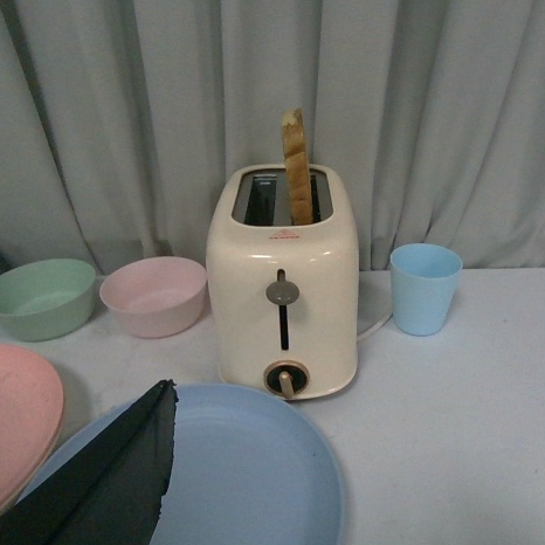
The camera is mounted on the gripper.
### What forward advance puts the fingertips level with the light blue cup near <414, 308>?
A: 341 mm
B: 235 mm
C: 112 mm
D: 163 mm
A

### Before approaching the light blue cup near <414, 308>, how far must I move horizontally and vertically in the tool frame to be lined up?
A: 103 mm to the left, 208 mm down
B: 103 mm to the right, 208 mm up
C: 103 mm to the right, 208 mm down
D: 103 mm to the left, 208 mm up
C

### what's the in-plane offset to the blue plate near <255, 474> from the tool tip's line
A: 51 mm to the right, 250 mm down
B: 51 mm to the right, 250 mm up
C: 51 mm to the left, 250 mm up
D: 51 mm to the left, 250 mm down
D

